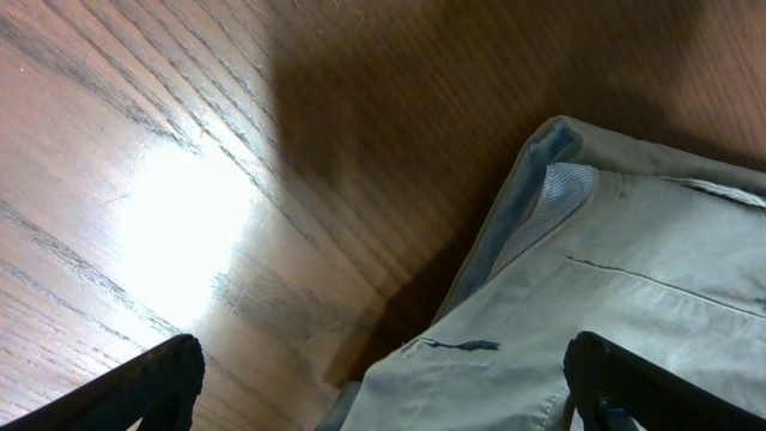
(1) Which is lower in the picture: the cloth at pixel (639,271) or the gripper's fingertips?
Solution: the gripper's fingertips
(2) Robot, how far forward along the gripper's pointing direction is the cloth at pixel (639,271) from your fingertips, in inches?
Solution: 3.6 in
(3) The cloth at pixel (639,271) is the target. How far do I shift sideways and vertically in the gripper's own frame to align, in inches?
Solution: 5.1 in right / 1.5 in down
